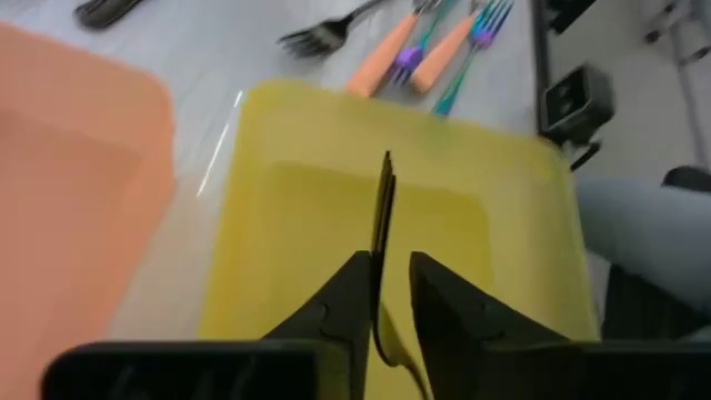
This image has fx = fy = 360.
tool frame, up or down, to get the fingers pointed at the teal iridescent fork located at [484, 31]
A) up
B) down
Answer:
A)
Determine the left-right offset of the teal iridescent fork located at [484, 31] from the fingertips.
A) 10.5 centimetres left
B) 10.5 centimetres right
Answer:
B)
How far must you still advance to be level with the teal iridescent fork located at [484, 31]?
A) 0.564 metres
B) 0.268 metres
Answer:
B)
